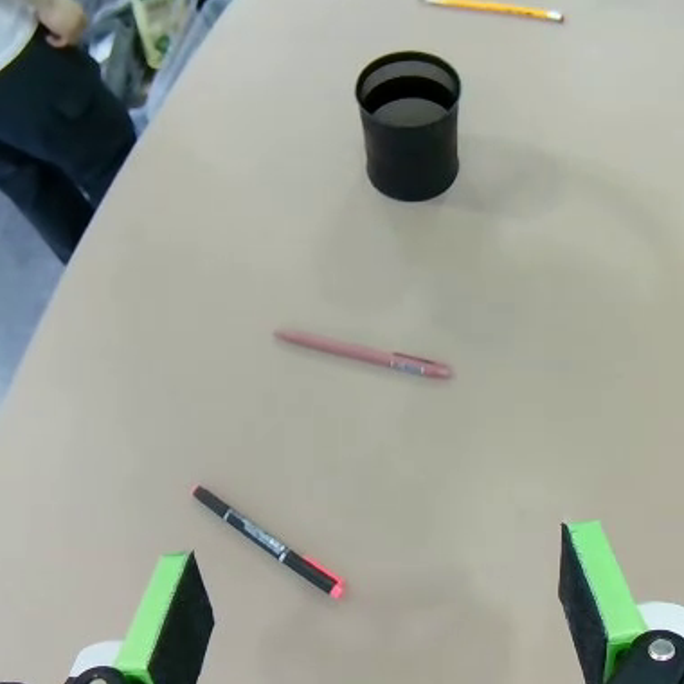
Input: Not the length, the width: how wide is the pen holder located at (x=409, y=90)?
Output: 7.1 cm.
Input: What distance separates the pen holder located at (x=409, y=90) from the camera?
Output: 52.1 cm.
